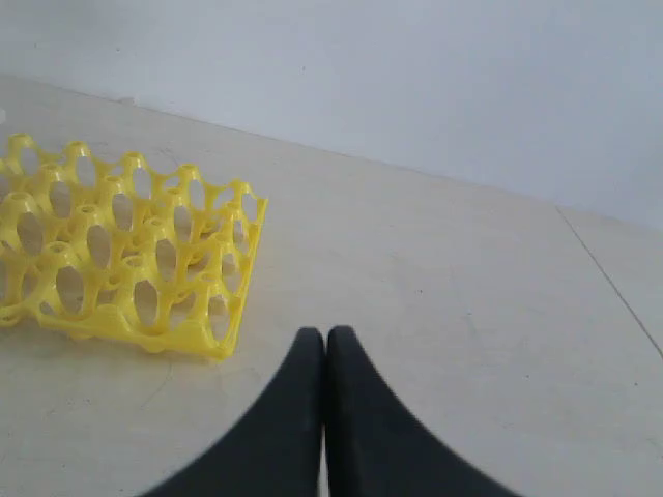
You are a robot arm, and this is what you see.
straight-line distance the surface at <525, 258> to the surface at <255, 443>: 54.5 cm.
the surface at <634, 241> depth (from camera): 68.0 cm.
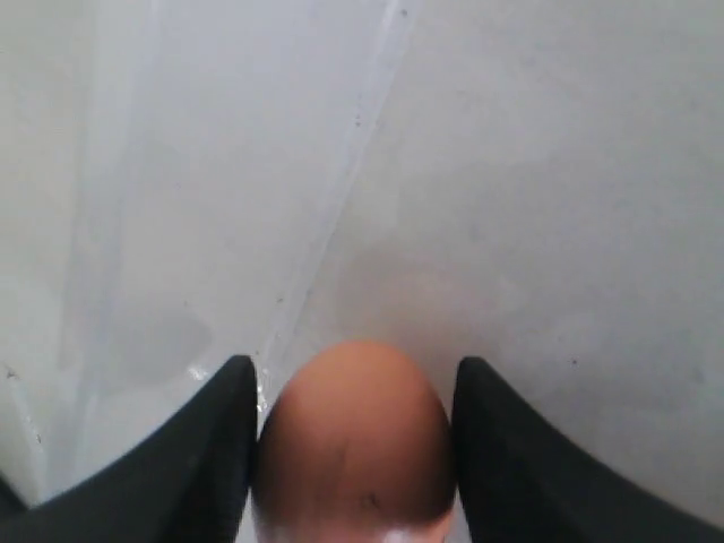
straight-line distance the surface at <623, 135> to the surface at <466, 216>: 3.4 cm.
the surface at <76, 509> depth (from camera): 6.6 cm.
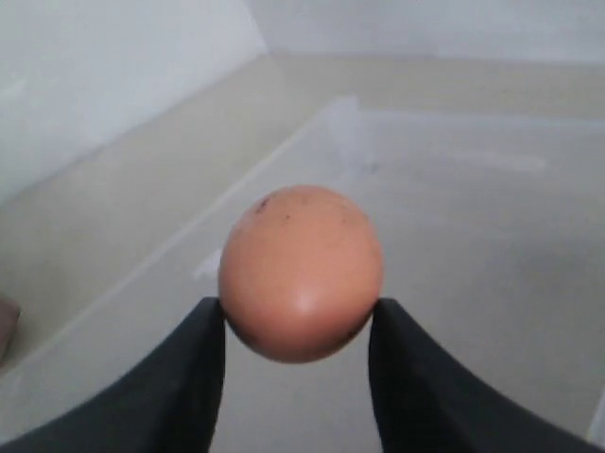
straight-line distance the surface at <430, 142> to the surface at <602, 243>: 17.6 cm.
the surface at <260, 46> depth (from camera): 86.8 cm.
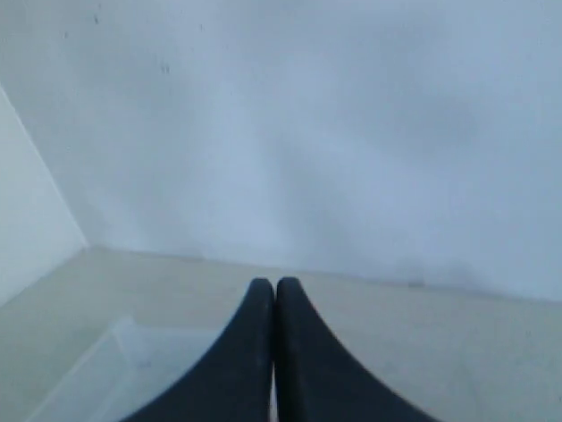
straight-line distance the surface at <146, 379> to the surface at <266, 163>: 30.5 cm.
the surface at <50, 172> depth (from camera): 94.0 cm.
